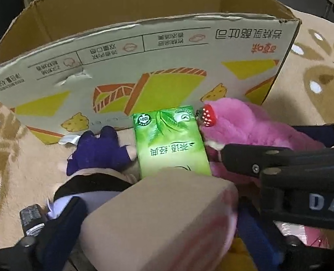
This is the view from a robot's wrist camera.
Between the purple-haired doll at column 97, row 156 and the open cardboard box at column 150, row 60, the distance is 8.2 centimeters.
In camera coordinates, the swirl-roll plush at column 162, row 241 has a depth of 6.9 centimeters.
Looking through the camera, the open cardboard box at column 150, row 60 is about 12.8 centimeters away.
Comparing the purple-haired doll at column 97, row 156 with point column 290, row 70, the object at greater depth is point column 290, row 70.
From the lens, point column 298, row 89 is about 21.8 centimeters away.
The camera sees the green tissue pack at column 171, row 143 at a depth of 15.3 centimeters.
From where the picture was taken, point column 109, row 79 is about 13.4 centimeters away.
